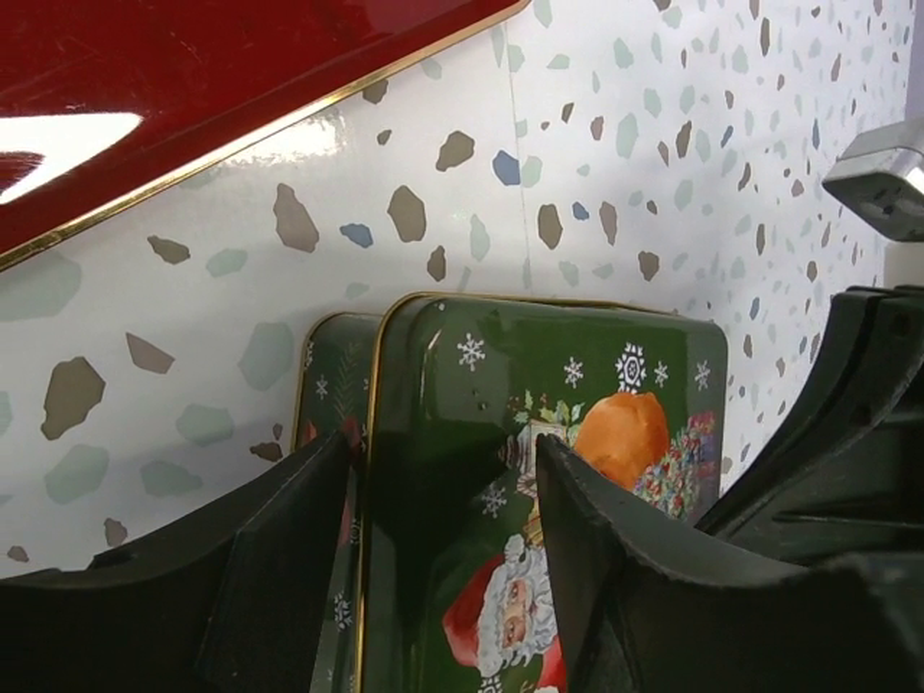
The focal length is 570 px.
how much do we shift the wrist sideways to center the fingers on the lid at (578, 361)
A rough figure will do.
4 cm right

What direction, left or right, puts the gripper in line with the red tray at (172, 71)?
Left

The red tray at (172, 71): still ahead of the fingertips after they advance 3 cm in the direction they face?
Yep

